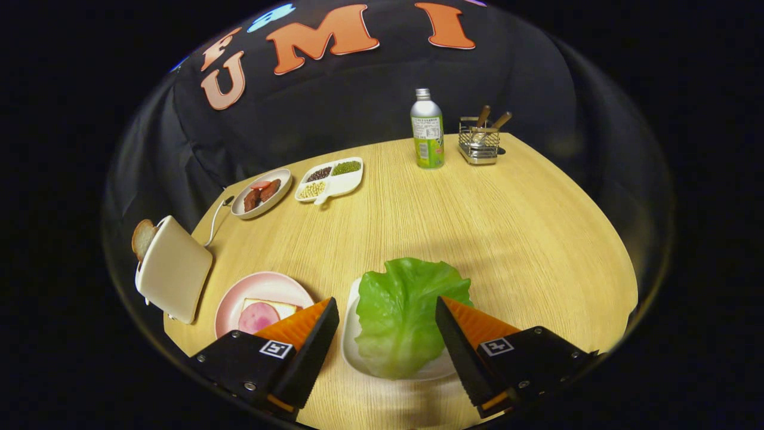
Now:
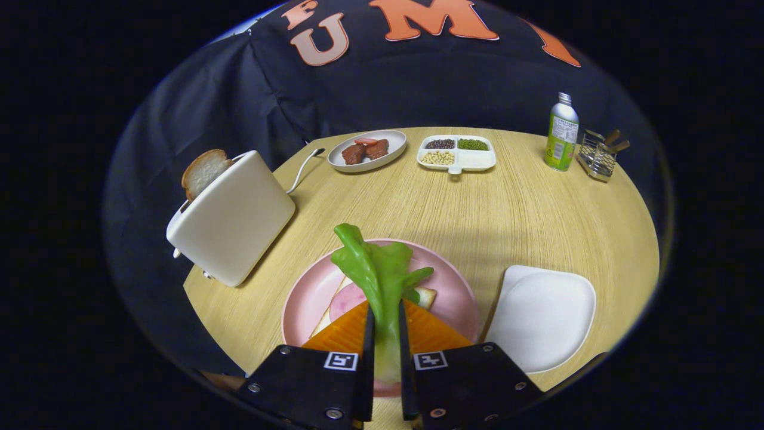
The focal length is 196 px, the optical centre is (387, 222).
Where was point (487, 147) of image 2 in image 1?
[359, 166]
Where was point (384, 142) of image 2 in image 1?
[277, 182]
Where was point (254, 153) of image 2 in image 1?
[170, 218]
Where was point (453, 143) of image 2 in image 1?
[330, 171]
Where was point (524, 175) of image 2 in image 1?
[390, 186]
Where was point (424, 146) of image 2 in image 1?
[305, 180]
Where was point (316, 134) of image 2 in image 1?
[231, 178]
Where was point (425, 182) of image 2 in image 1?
[301, 215]
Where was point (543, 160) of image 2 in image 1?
[416, 164]
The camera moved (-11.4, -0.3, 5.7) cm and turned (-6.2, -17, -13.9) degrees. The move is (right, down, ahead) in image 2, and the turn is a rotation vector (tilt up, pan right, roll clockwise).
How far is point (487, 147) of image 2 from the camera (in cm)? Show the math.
Match in image 1: (359, 166)
Lens distortion: too large to triangulate
Depth by eye: about 35.0 cm
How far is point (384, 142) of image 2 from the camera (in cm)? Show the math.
Match in image 1: (277, 182)
Lens distortion: too large to triangulate
Depth by eye: about 46.3 cm
